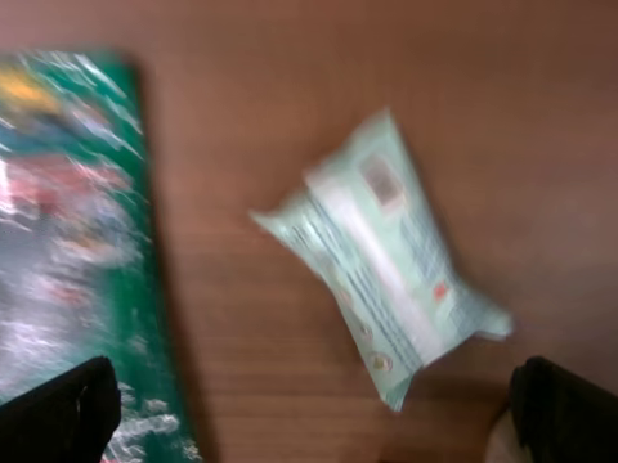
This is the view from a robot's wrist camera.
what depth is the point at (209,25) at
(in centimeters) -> Around 20.5 cm
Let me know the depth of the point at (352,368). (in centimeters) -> Around 22.5 cm
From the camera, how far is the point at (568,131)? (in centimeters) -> Around 21.4 cm
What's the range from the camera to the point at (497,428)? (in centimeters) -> Around 23.1 cm
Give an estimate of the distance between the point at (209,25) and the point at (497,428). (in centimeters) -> Around 26.5 cm
